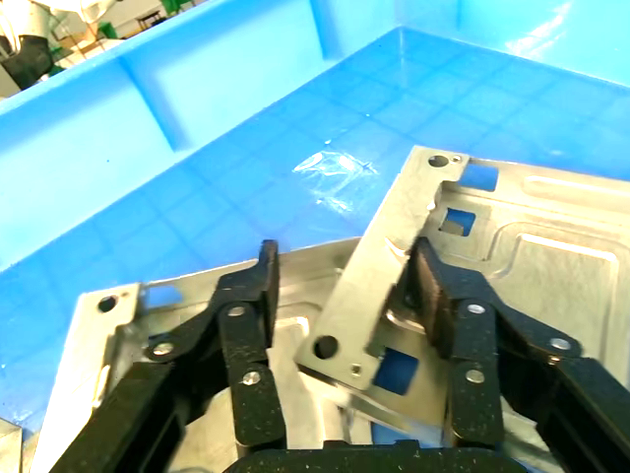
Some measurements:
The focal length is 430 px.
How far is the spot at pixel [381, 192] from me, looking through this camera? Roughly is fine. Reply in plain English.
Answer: Roughly 0.22 metres from the viewpoint.
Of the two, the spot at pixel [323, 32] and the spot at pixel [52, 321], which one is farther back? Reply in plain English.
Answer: The spot at pixel [323, 32] is deeper.
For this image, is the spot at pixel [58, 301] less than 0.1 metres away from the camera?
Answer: no
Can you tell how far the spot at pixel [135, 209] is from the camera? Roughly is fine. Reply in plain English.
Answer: Roughly 0.25 metres from the viewpoint.
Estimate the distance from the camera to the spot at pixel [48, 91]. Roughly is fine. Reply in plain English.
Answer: The depth is 0.21 metres.
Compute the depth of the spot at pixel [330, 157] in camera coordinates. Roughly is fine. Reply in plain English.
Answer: I'd say 0.24 metres.
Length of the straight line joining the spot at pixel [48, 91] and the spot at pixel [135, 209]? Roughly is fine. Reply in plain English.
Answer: Just about 0.07 metres.
